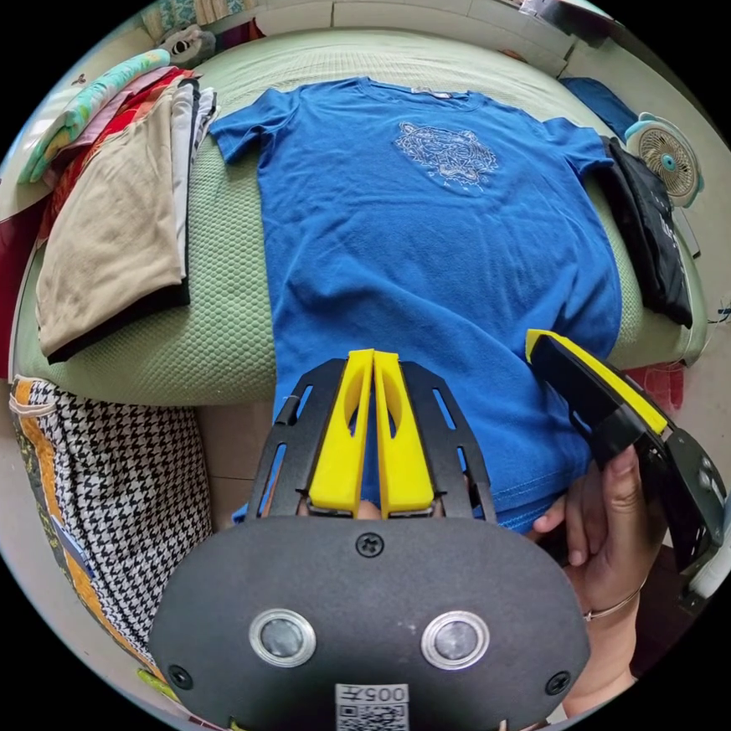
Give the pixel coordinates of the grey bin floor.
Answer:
Not in the image
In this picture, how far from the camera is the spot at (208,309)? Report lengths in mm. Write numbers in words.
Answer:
Two hundred two millimetres
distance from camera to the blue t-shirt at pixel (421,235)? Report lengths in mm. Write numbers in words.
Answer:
Two hundred one millimetres
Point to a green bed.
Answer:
(229,328)
